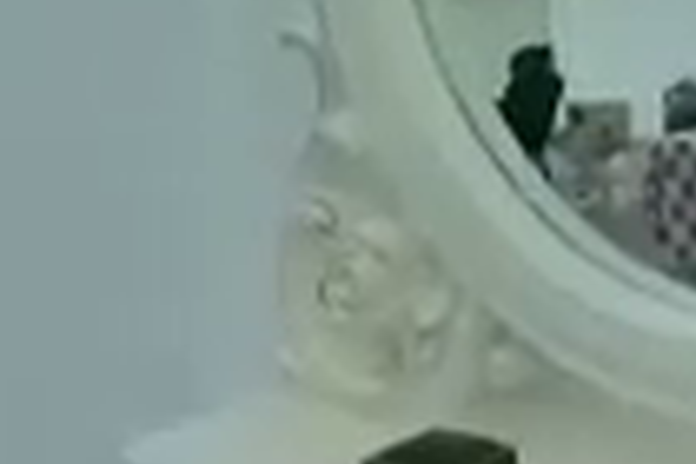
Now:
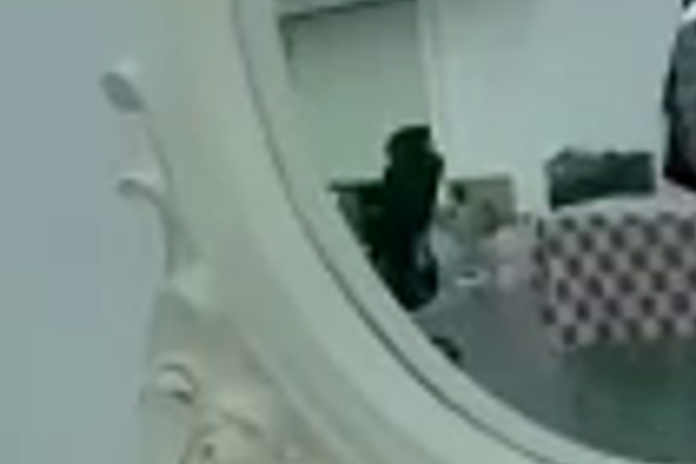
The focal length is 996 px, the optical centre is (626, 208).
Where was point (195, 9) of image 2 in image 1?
out of view
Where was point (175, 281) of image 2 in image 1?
[324, 123]
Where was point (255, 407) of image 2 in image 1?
[388, 236]
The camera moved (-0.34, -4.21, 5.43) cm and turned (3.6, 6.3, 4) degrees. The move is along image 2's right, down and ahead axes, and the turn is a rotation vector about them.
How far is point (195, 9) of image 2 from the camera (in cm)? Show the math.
In image 1: out of view, so can't triangulate
Depth by eye: about 51.3 cm
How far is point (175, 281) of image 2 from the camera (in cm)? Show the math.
In image 1: (324, 123)
Lens distortion: too large to triangulate
Depth by eye: about 53.3 cm
